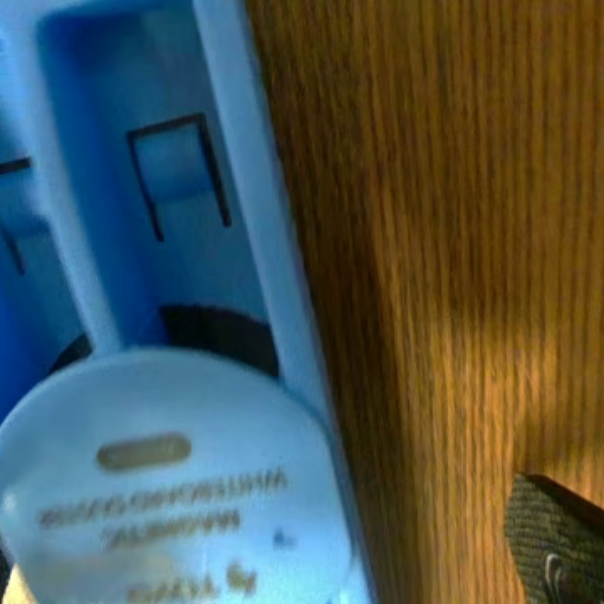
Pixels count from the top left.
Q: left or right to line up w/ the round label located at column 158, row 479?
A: left
